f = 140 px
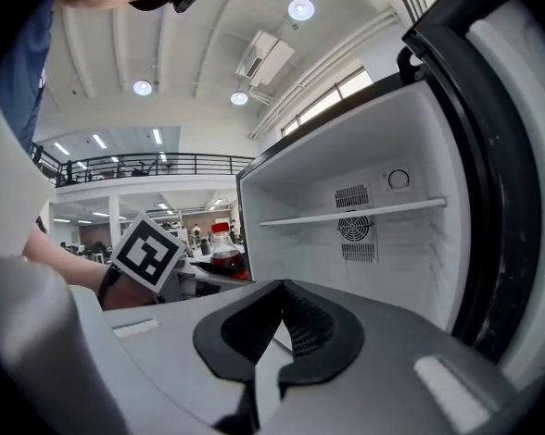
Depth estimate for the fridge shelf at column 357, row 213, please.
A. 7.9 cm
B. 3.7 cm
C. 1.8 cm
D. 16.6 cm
D
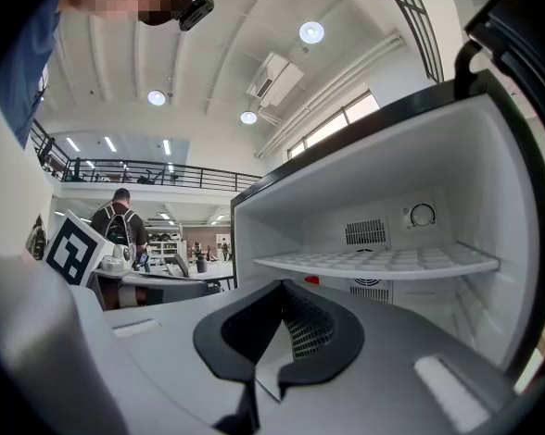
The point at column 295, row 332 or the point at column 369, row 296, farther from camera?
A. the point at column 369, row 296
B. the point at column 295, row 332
A
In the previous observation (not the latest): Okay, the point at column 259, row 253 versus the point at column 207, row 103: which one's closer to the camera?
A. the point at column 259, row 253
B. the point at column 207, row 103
A
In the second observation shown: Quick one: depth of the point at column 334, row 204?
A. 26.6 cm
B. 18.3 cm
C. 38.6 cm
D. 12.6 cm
A
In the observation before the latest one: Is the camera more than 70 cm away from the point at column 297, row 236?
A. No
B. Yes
A
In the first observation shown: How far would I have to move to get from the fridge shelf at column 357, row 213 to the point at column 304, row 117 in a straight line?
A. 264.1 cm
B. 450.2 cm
B
